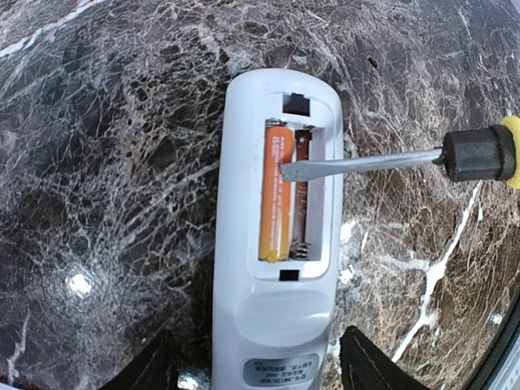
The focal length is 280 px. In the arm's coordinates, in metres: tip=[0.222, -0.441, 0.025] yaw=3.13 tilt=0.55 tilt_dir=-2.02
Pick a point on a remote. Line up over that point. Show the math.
Remote: at (272, 341)
Where the gripper would land: (259, 343)
Gap right in the picture ≈ 0.002 m
Gap up in the picture ≈ 0.005 m
Picture right, in the arm's axes = (cos(yaw), sin(yaw)) = (cos(3.13), sin(3.13)) = (-1.000, 0.012)
Picture up, in the arm's axes = (-sin(yaw), cos(yaw)) = (-0.012, -1.000)
Move = gap right × picture right + gap up × picture up = 0.002 × (-1.000, 0.012) + 0.005 × (-0.012, -1.000) = (-0.002, -0.005) m
Target = tip + move = (0.222, -0.441) + (-0.002, -0.005) = (0.220, -0.446) m
Distance to move = √((-0.002)² + (-0.005)²) = 0.005 m
Already lined up (within 0.02 m)? 0.005 < 0.02, so yes
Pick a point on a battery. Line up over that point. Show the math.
Battery: at (275, 191)
Where the gripper would land: (259, 343)
Gap right in the picture ≈ 0.003 m
Gap up in the picture ≈ 0.055 m
Picture right, in the arm's axes = (cos(yaw), sin(yaw)) = (cos(3.13), sin(3.13)) = (-1.000, 0.012)
Picture up, in the arm's axes = (-sin(yaw), cos(yaw)) = (-0.012, -1.000)
Move = gap right × picture right + gap up × picture up = 0.003 × (-1.000, 0.012) + 0.055 × (-0.012, -1.000) = (-0.004, -0.055) m
Target = tip + move = (0.222, -0.441) + (-0.004, -0.055) = (0.218, -0.496) m
Distance to move = √((-0.004)² + (-0.055)²) = 0.055 m
Already lined up (within 0.02 m)? 0.055 ≥ 0.02, so no
